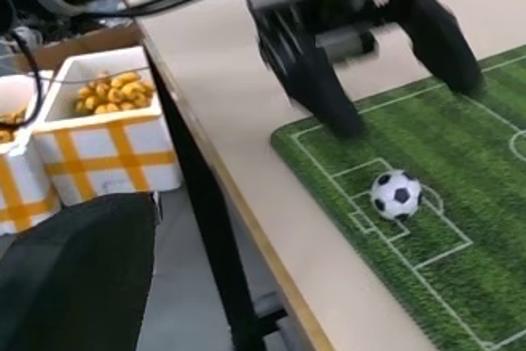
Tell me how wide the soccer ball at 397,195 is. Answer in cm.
2.2 cm
